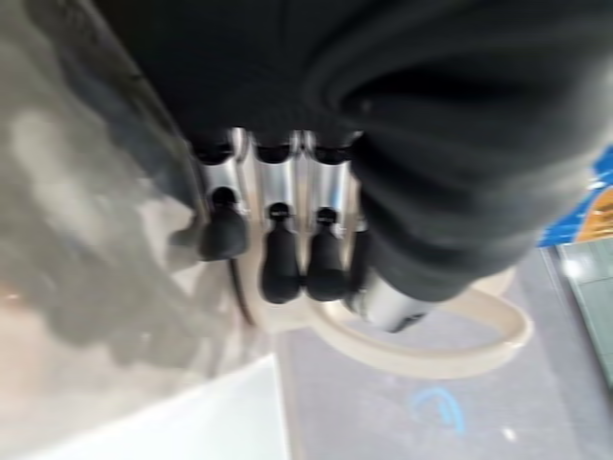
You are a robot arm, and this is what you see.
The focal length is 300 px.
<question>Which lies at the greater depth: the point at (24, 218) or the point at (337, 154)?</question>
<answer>The point at (337, 154).</answer>
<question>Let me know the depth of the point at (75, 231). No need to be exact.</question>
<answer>~0.08m.</answer>
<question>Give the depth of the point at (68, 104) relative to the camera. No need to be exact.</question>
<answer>~0.08m.</answer>
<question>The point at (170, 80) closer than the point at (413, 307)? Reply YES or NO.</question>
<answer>YES.</answer>
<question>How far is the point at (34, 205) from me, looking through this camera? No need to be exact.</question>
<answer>~0.07m.</answer>
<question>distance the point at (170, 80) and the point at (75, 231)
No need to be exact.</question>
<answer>~0.05m.</answer>
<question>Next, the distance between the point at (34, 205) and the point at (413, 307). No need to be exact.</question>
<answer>~0.10m.</answer>
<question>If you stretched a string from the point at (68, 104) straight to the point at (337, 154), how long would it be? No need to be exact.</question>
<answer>~0.08m.</answer>
